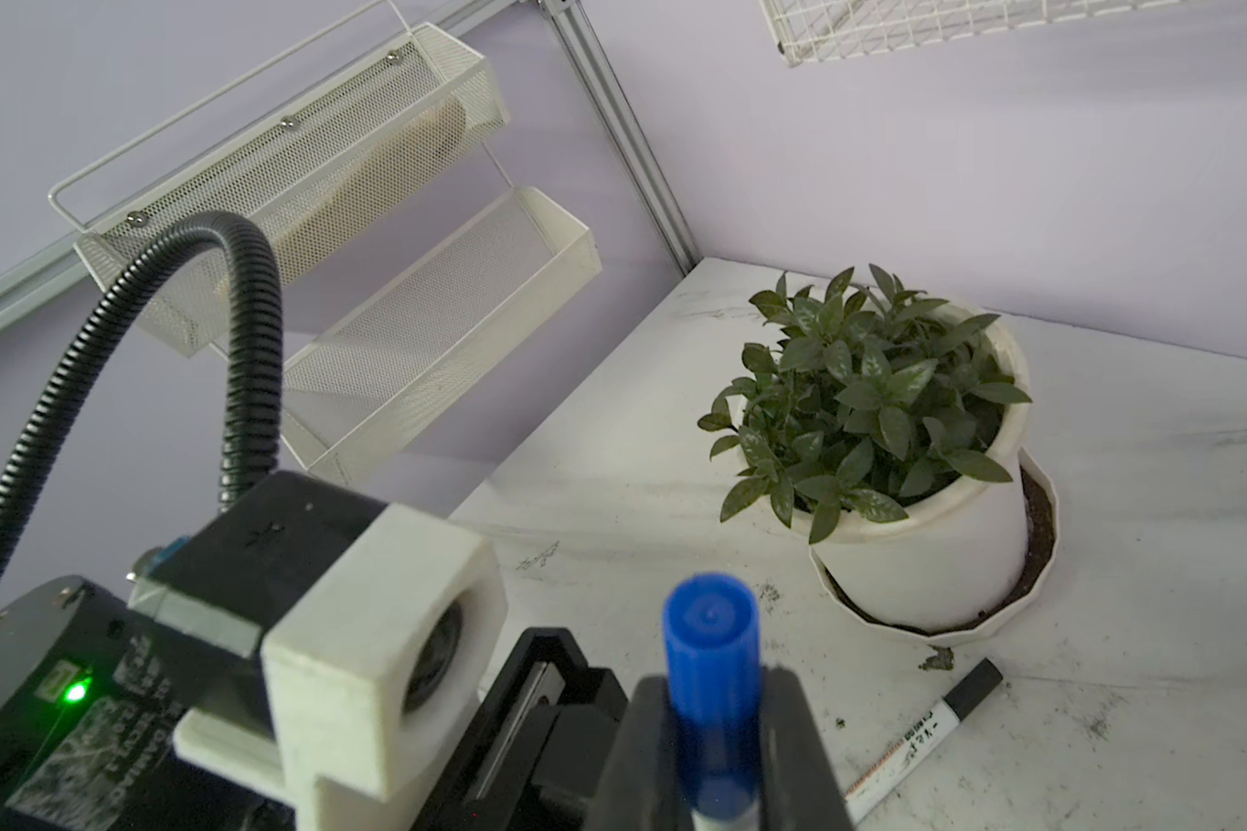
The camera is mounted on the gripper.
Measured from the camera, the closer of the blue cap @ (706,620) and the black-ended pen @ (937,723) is the blue cap.
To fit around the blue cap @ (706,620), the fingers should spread 1.2 centimeters.
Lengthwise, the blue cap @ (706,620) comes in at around 3.2 centimeters.
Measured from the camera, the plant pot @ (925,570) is 33.3 centimeters away.
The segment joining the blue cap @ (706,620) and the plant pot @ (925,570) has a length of 29.0 centimeters.
